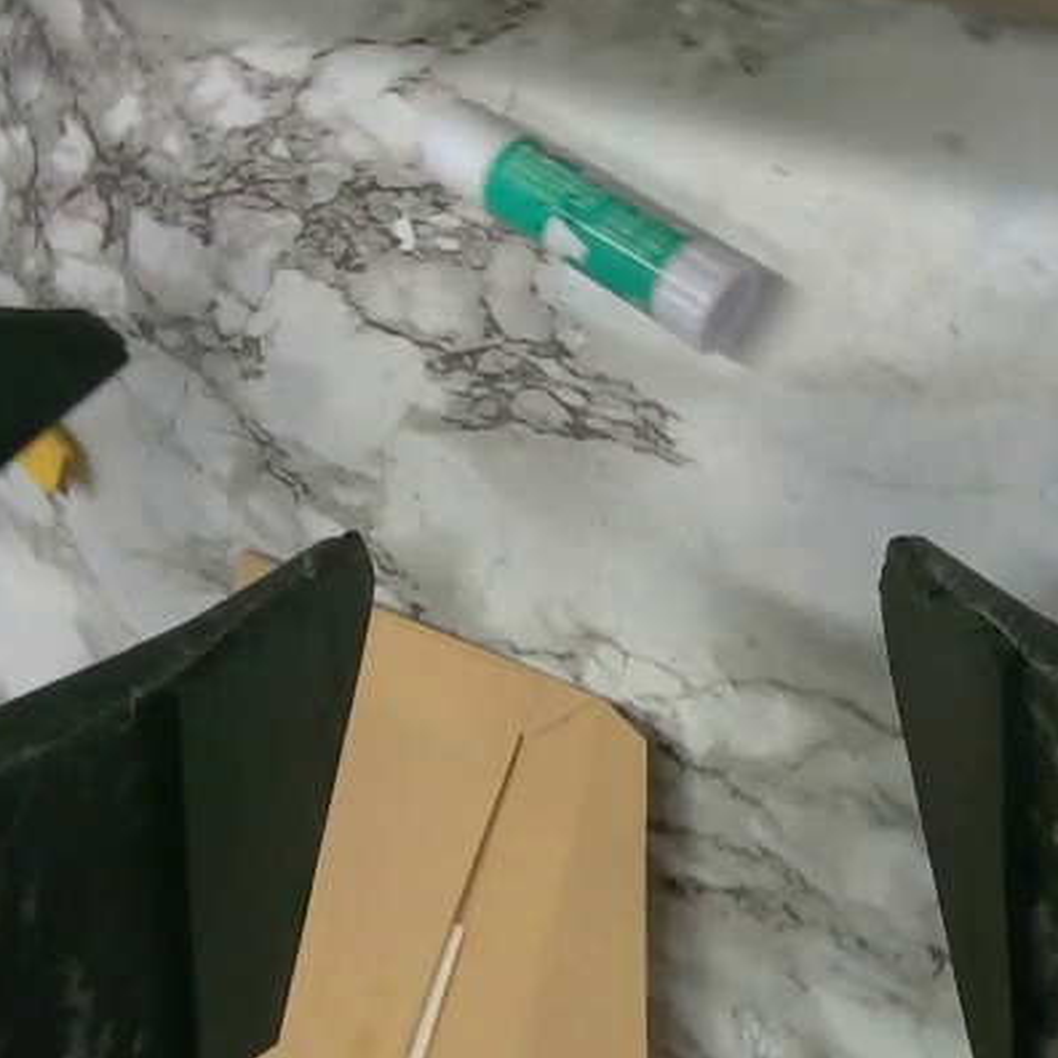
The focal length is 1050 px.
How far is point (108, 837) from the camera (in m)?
0.081
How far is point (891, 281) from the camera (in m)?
0.201
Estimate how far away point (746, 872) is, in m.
0.211
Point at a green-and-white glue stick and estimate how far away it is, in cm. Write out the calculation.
Pixel: (687, 279)
Edge pixels: (563, 258), (608, 183)
Span in the image = √((608 - 563)² + (258 - 183)²) = 87 px
Physical span ≈ 1.8 cm
Distance = focal length · physical span / span in the image = 1050 · 1.8 / 87 = 21.7 cm
